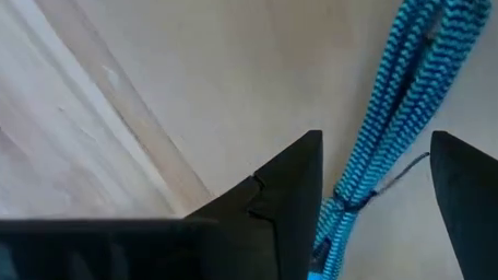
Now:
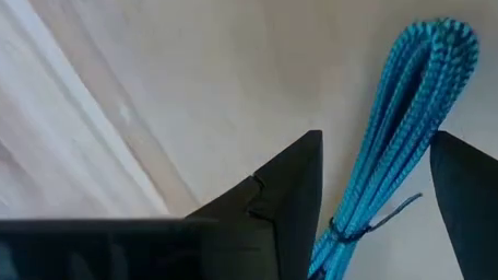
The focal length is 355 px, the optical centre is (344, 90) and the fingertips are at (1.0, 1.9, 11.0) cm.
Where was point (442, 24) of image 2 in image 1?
out of view
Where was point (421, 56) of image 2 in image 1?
[429, 16]
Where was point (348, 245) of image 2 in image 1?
[353, 214]
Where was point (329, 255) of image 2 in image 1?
[334, 224]
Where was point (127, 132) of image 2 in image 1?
[114, 97]
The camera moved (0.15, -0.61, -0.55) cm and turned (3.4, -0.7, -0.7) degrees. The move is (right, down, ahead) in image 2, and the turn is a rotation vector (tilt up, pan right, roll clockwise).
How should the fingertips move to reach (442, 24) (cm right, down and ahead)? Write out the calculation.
Match in image 1: out of view, so can't triangulate
Depth by eye ≈ 10.6 cm
Right of the camera = (x - centre x) × depth / focal length = (442 - 344) × 10.6 / 355 = 2.9 cm
Down from the camera = (y - centre y) × depth / focal length = (24 - 90) × 10.6 / 355 = -2.0 cm
From the fingertips = (right, down, depth) - fingertips = (2.9, -2.0, 10.6) - (1.0, 1.9, 11.0) = (1.9, -3.9, -0.4) cm
Between the fingers? no
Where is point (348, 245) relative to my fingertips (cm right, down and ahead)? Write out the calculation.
Match in image 1: (353, 214)
Lens distortion: small
With the camera's turn undone = (353, 214) rotated by (-3.4, 0.7, 0.7) degrees = (356, 238)
Shift in x = 356 - 348 = 8 px, too small to triangulate
Depth by eye ≈ 14.0 cm
Right of the camera = (x - centre x) × depth / focal length = (348 - 344) × 14.0 / 355 = 0.2 cm
Down from the camera = (y - centre y) × depth / focal length = (245 - 90) × 14.0 / 355 = 6.1 cm
From the fingertips = (right, down, depth) - fingertips = (0.2, 6.1, 14.0) - (1.0, 1.9, 11.0) = (-0.8, 4.2, 3.0) cm
Between the fingers? no
